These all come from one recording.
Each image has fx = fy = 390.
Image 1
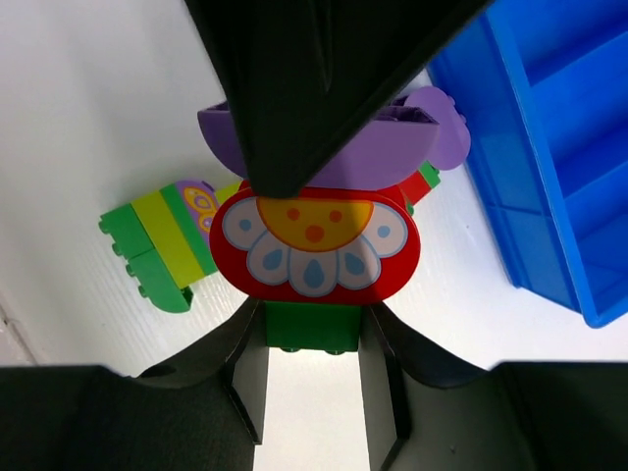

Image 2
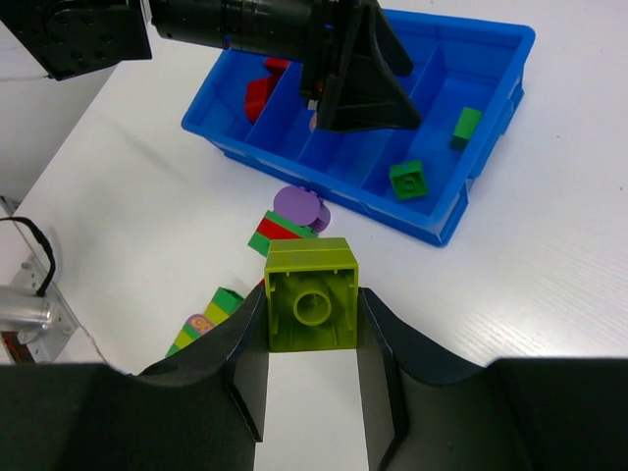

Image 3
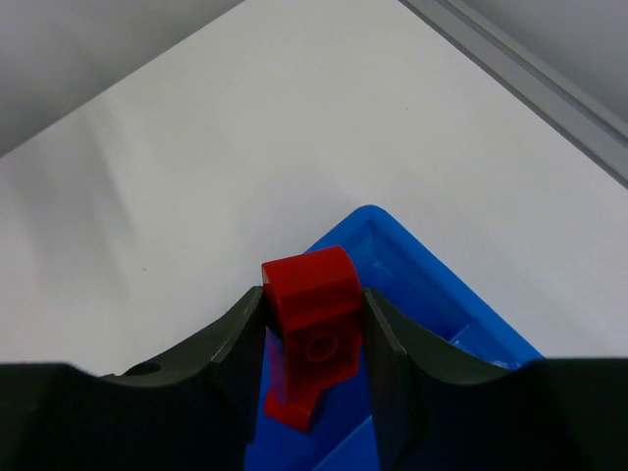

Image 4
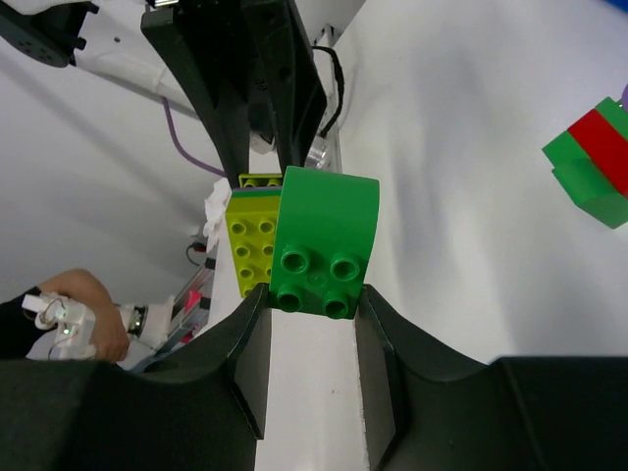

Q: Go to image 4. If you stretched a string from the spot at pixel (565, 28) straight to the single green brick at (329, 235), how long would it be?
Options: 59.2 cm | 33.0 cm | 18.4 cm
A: 33.0 cm
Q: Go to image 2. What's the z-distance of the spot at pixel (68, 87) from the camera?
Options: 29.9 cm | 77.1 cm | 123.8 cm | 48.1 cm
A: 77.1 cm
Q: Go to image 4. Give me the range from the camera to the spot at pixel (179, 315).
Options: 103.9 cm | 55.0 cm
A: 103.9 cm
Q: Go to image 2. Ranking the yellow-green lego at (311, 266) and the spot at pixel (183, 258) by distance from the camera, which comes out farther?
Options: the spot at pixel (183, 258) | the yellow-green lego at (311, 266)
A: the spot at pixel (183, 258)
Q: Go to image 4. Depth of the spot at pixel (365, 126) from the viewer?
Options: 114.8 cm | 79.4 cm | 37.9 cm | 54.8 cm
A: 54.8 cm
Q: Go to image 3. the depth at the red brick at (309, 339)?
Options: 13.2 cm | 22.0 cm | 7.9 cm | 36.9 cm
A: 13.2 cm
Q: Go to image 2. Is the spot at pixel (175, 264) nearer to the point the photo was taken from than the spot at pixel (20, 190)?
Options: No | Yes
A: Yes
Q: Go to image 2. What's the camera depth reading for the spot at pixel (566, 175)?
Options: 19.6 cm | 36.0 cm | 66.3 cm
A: 36.0 cm
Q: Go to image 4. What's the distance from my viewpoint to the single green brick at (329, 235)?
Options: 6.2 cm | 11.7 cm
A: 11.7 cm
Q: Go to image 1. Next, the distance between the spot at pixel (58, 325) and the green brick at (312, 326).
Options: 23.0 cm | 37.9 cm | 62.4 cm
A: 23.0 cm
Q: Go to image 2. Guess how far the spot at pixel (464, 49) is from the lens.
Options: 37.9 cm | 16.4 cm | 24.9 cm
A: 37.9 cm
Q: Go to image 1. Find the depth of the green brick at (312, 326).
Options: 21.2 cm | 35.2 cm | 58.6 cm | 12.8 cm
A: 12.8 cm
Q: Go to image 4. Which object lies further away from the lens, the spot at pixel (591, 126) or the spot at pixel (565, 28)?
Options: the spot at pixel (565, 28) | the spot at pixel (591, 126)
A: the spot at pixel (565, 28)
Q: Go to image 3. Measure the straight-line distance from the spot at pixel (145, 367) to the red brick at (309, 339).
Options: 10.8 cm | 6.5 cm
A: 6.5 cm
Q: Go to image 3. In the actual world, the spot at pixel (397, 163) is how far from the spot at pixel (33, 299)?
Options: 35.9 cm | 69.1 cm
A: 35.9 cm
